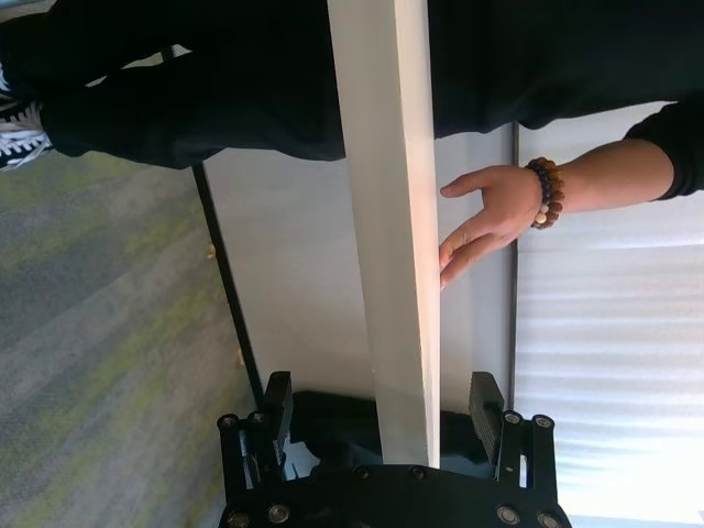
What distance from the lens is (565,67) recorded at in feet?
1.56

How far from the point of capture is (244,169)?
49.82 inches

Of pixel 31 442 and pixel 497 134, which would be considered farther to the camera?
pixel 497 134

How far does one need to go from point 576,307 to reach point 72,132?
136.1cm

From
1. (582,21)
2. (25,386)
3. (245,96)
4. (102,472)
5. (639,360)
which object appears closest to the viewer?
(582,21)

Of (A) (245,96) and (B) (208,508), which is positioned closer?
(A) (245,96)

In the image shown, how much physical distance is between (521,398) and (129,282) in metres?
1.28

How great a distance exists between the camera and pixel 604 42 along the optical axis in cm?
45.1

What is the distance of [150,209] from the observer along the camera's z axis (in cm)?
108.7

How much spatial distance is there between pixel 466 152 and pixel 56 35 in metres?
0.95

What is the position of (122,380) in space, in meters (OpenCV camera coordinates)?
(-0.532, 0.255, 0.986)

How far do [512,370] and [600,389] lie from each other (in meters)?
0.30

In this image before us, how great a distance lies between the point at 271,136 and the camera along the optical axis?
0.60m

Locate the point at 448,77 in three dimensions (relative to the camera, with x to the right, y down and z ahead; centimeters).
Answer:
(11.3, -23.1, 51.9)

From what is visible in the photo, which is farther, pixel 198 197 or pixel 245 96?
pixel 198 197

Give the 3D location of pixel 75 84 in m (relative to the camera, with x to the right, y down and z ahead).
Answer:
(-0.439, -0.291, 0.675)

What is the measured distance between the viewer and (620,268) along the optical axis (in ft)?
4.18

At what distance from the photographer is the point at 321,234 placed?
131.0cm

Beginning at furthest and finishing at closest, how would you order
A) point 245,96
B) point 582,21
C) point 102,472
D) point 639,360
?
1. point 639,360
2. point 102,472
3. point 245,96
4. point 582,21

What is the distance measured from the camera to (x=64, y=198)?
847 mm

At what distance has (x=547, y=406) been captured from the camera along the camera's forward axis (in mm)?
1496

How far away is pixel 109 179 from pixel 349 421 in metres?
1.04

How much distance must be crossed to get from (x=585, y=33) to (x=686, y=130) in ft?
0.55
